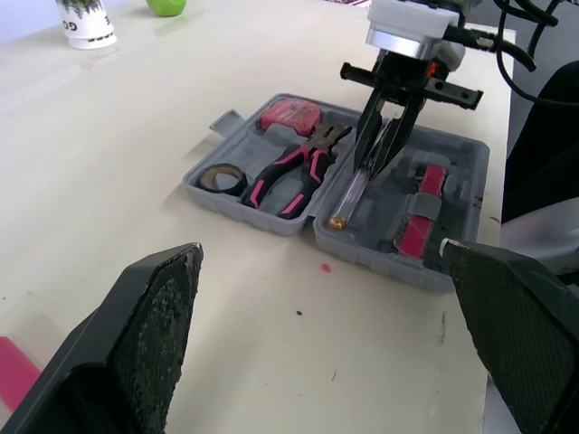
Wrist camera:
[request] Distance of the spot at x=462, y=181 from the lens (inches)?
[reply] I'd estimate 12.5 in.
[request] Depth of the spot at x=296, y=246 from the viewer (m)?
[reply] 0.273 m or so.
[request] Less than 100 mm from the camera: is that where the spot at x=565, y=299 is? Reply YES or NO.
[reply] YES
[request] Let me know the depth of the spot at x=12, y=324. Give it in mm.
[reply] About 231 mm from the camera.
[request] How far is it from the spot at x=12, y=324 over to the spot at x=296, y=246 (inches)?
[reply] They're about 7.7 in apart.
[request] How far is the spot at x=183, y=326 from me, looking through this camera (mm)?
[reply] About 87 mm from the camera.
